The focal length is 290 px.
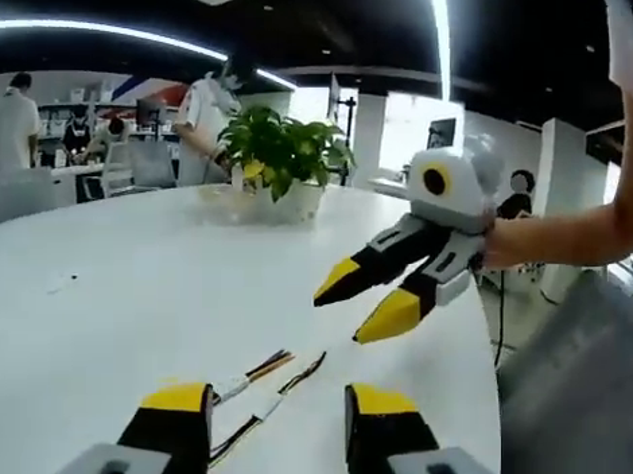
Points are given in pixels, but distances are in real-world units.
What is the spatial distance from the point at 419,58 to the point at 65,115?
616.6cm

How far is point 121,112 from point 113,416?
5.763 meters

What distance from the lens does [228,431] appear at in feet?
0.576

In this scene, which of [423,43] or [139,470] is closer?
[139,470]

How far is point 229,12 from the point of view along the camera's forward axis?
302.1 centimetres

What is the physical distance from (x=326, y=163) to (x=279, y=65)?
5.453m

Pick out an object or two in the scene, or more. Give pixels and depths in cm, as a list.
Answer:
- white table (57, 337): 20.3 cm

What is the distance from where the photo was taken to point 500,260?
0.250m

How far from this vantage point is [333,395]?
0.235m

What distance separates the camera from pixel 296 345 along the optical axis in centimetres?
30.1

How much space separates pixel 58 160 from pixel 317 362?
15.672 ft

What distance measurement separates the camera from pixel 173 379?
0.214 metres

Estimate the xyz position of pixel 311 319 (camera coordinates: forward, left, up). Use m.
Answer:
(0.356, 0.005, -0.106)

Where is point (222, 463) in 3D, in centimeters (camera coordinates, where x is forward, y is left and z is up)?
(14.6, 6.2, -16.1)

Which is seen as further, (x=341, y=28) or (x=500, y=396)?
(x=341, y=28)

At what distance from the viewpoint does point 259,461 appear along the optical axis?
0.155m

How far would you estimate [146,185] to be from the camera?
2396mm

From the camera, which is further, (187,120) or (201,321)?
(187,120)
